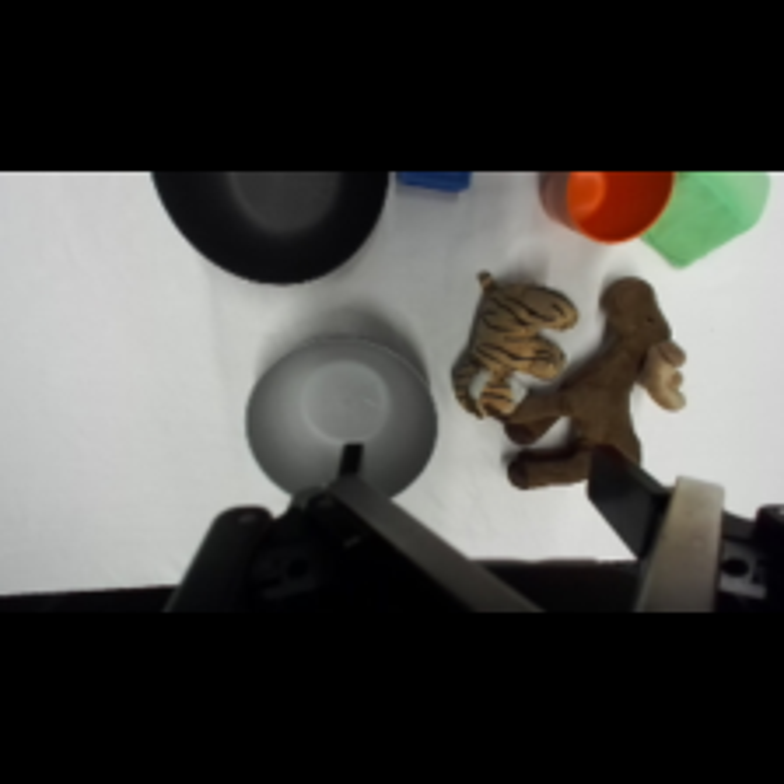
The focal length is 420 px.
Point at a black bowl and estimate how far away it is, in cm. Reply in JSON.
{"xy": [264, 225], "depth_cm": 38.1}
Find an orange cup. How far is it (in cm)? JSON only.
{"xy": [610, 208], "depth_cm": 36.3}
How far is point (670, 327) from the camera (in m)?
0.39
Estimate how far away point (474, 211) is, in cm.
38.4
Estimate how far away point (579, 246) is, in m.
0.40
